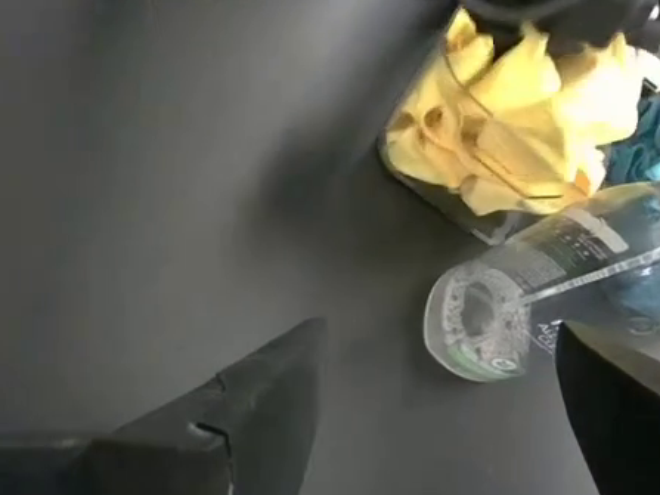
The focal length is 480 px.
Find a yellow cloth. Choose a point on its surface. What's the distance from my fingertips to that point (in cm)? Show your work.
Where the fingertips would meet: pixel (448, 336), depth: about 10.9 cm
Yellow cloth: pixel (502, 126), depth: about 30.2 cm
Ahead = object depth - fingertip depth = 30.2 - 10.9 = 19.3 cm
Right of the fingertips: about 5.3 cm
Down from the fingertips: about -9.9 cm
Total distance = sqrt(ahead^2 + right^2 + down^2) = sqrt(19.3^2 + 5.3^2 + (-9.9)^2) = 22.3 cm
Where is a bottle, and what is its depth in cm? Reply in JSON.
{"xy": [637, 260], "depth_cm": 22.2}
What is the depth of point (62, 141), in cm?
25.7
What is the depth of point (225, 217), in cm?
29.2
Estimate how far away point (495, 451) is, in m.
0.338
